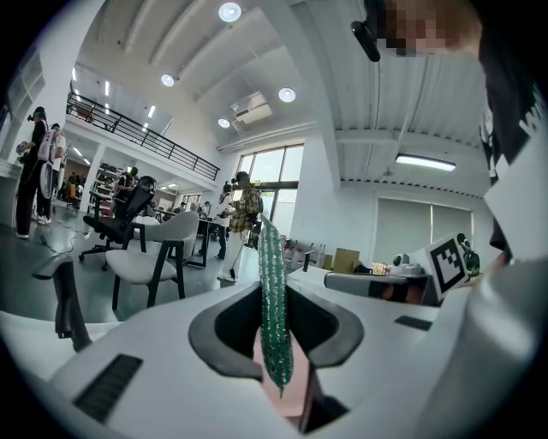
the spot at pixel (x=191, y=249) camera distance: 67 cm
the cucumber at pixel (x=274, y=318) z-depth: 8 cm
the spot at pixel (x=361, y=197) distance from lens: 317 cm
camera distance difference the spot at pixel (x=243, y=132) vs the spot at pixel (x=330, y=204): 181 cm
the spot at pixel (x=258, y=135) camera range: 488 cm
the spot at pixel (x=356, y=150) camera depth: 210 cm
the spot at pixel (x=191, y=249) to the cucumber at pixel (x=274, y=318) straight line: 77 cm
